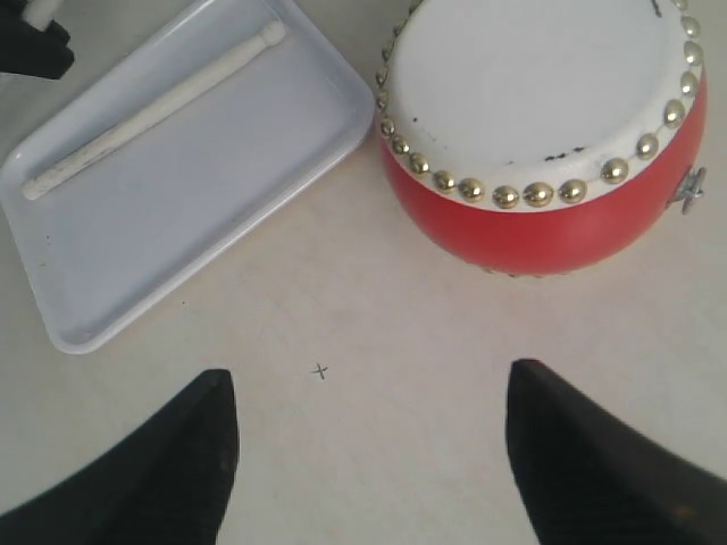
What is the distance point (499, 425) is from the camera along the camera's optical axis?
270 mm

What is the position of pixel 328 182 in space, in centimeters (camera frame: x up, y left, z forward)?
(4.2, 2.0, 34.6)

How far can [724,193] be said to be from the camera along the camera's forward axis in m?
0.273

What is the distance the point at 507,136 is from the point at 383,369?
0.146 m

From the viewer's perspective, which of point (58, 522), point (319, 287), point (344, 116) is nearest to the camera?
point (58, 522)

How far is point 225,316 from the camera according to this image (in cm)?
33.8

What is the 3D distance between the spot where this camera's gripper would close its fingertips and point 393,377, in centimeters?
17.7

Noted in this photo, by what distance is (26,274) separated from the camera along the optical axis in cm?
40.1

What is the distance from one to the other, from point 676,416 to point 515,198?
0.132 meters

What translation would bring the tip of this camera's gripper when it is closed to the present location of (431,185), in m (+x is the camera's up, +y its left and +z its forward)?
(0.059, -0.026, 0.097)

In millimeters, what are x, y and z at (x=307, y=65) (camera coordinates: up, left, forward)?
(125, 37, 379)

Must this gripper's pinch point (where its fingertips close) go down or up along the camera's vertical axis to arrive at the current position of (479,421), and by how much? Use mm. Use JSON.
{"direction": "down", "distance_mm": 50}

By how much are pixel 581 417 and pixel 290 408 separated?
0.235m

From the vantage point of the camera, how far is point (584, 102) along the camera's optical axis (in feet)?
0.650

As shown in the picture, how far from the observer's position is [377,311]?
30.8cm

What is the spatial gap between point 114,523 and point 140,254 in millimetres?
329

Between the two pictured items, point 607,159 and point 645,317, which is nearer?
point 607,159

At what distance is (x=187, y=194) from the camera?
377 mm

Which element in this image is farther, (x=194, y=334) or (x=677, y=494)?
(x=194, y=334)

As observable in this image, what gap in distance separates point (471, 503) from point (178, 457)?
0.690 feet

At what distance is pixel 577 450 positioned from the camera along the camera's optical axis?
8.5cm

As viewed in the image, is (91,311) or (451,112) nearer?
(451,112)

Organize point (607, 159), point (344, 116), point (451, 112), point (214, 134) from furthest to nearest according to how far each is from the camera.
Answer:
point (214, 134) > point (344, 116) > point (451, 112) > point (607, 159)

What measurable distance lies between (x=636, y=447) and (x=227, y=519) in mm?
267

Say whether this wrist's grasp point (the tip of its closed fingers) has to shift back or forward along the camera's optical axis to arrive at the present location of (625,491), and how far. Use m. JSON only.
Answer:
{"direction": "back", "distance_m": 0.049}

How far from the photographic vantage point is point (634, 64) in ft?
0.648

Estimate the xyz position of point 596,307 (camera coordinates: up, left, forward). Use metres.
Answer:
(-0.028, -0.114, 0.274)
